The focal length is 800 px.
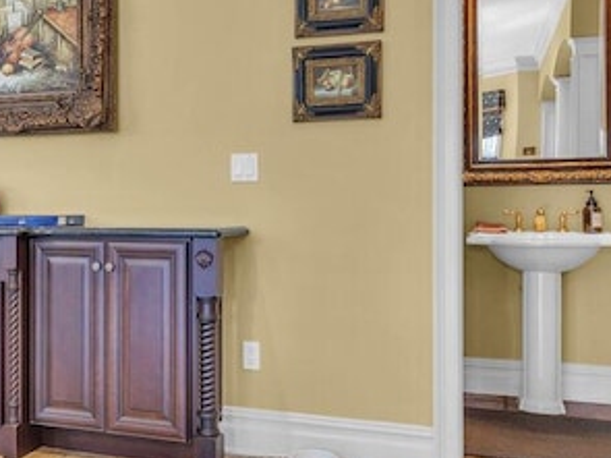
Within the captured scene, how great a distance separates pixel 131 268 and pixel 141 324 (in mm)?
215

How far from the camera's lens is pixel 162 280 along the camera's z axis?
2.96m

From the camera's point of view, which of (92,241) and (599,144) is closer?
(92,241)

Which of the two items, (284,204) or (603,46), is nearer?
(284,204)

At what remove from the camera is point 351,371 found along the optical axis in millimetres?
3177

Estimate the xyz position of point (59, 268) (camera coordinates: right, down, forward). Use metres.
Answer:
(-0.97, 0.16, 3.07)

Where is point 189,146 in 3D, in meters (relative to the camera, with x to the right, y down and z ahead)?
(-0.49, -0.34, 3.29)

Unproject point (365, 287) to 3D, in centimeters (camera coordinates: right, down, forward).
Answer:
(22, 22, 315)

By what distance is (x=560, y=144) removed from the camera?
13.8 ft

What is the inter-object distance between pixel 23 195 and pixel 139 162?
23.7 inches

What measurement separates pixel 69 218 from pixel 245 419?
1.12m

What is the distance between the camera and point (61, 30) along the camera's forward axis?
11.0ft

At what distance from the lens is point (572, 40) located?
13.8 ft

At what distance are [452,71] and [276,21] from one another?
2.34 ft

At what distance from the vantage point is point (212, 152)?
3.27m

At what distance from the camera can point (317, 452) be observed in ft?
9.59

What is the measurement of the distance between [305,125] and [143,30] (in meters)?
0.83

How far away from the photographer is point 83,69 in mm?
3330

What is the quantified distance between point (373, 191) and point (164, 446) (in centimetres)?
126

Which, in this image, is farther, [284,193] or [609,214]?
[609,214]

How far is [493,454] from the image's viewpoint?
338 cm
